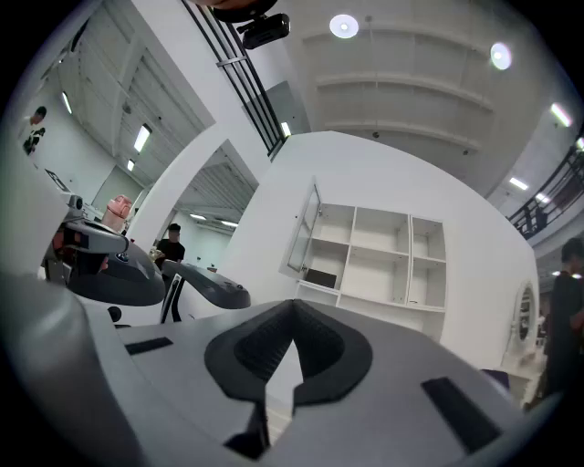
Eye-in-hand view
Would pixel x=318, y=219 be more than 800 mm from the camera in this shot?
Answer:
yes
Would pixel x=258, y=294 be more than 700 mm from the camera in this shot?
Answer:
yes
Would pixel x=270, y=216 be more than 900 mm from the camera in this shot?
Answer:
yes
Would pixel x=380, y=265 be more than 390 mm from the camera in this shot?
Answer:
yes
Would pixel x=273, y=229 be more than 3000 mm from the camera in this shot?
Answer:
no
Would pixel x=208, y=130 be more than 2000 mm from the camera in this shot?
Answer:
no
